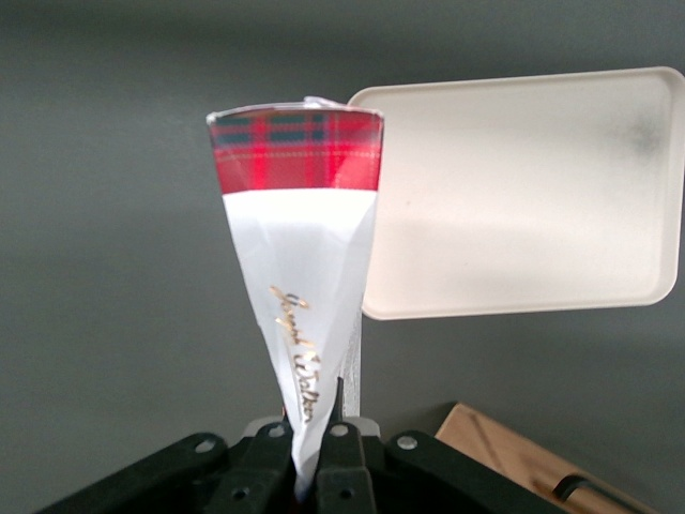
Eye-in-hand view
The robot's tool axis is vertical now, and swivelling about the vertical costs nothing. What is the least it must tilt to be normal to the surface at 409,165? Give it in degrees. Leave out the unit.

0

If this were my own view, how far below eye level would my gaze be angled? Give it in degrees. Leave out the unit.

81

